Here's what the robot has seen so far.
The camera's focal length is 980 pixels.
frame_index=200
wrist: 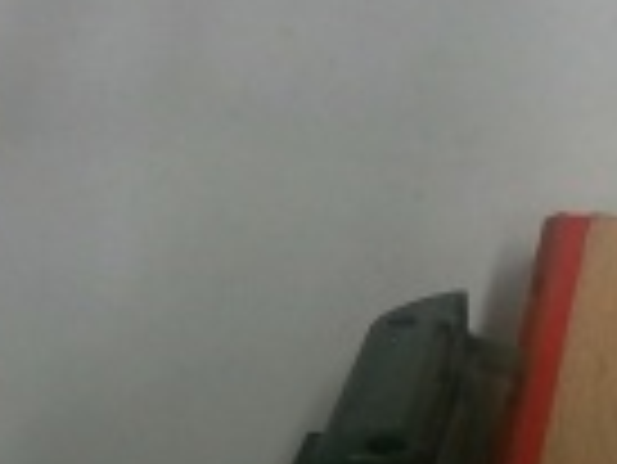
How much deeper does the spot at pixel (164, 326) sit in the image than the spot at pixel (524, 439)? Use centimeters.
That's about 3.0 centimeters.
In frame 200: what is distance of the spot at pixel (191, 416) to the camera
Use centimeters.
11.6 centimeters.
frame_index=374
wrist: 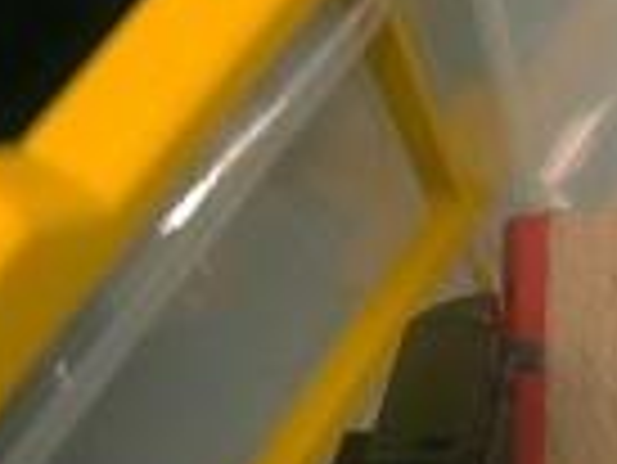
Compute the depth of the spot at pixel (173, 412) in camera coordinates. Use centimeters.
Approximately 17.8 centimeters.
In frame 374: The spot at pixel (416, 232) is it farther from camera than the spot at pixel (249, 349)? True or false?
True
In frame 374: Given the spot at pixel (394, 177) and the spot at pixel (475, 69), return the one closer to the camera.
The nearer one is the spot at pixel (475, 69).
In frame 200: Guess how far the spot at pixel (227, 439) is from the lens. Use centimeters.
Close to 11.4 centimeters.
